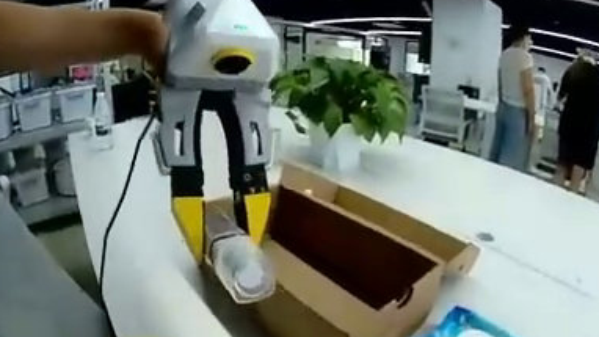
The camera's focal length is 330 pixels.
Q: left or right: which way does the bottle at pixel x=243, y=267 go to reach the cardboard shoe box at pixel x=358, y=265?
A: Right.
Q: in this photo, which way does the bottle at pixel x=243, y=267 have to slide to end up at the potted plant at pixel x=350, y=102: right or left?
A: Right.
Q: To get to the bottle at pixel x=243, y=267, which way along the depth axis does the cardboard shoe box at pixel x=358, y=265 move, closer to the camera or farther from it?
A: Closer.
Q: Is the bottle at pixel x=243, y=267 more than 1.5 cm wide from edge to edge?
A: Yes.
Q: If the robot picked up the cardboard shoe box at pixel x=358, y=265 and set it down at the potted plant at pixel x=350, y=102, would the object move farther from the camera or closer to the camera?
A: Farther.
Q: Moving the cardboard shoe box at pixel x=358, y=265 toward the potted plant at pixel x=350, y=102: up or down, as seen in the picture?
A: Up.
